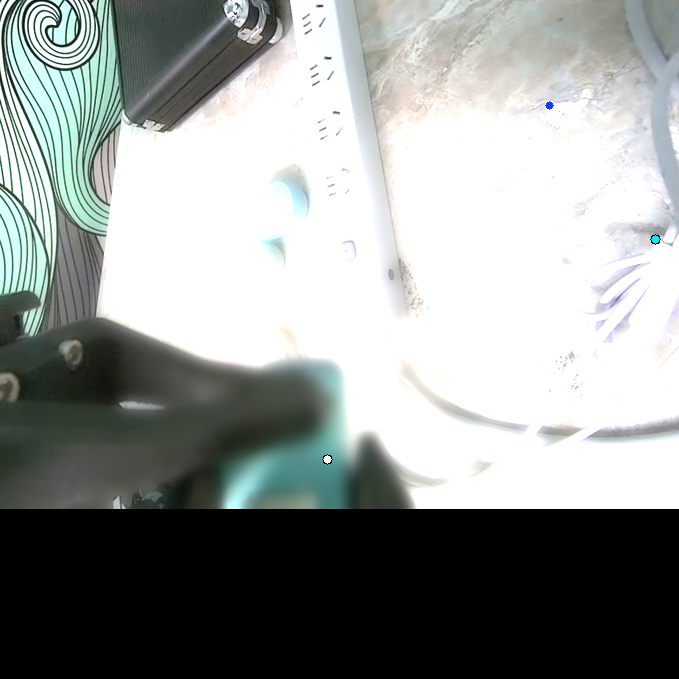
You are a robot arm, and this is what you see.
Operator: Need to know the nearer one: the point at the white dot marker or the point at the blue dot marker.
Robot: the point at the white dot marker
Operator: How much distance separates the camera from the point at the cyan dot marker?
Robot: 24.0 cm
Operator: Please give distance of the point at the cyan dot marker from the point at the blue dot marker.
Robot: 8.6 cm
